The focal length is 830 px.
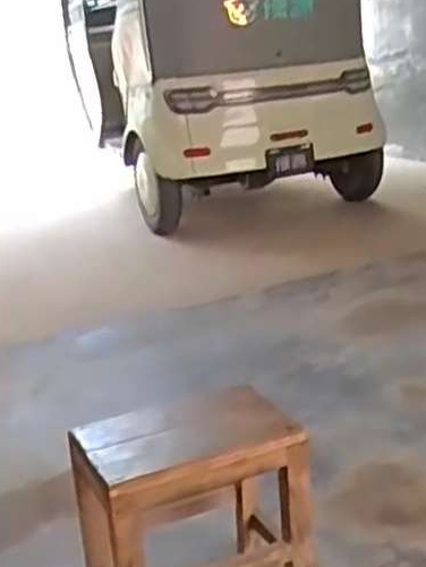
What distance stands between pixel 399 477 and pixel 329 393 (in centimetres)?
34.1

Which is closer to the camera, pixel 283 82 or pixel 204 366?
pixel 204 366

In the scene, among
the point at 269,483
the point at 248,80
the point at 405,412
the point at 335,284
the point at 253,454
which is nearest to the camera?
the point at 253,454

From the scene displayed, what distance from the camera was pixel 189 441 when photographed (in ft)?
3.53

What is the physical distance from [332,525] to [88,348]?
974 mm

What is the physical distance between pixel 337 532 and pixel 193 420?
1.185 ft

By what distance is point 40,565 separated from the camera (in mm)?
1322

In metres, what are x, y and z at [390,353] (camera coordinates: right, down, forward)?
(0.410, 0.163, 1.907)

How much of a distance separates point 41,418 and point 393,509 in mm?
897

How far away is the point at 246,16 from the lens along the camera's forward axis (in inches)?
108.89

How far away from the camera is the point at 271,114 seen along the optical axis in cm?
289.1

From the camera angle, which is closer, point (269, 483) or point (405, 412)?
point (269, 483)

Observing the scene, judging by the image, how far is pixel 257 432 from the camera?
42.57 inches

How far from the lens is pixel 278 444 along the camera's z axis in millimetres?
1062

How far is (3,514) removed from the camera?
1.50 metres

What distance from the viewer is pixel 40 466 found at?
1.60 m

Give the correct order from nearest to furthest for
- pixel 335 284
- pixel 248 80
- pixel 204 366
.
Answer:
pixel 204 366 → pixel 335 284 → pixel 248 80

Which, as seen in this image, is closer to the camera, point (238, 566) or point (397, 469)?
point (238, 566)

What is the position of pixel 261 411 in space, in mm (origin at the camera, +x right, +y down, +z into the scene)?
(65, 172, 1112)

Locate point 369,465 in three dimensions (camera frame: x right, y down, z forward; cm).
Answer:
(28.6, 33.2, 150.1)

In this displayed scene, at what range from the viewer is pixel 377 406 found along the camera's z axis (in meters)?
1.77

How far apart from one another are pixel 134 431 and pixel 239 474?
0.521 ft

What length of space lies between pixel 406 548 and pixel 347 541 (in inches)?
3.61
